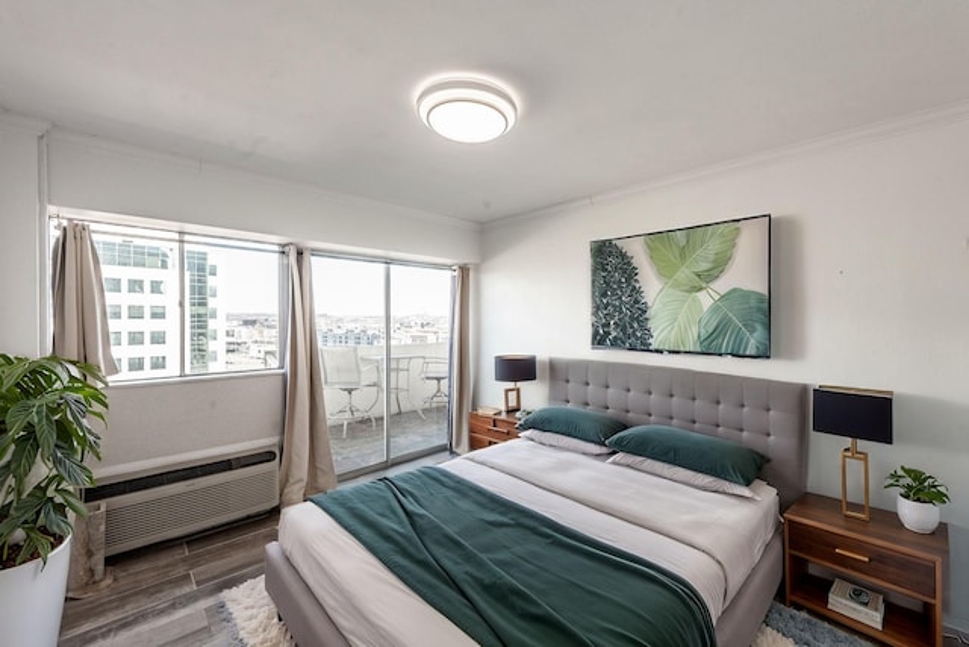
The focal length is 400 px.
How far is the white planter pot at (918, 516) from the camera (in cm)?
192.1
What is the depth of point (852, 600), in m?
2.02
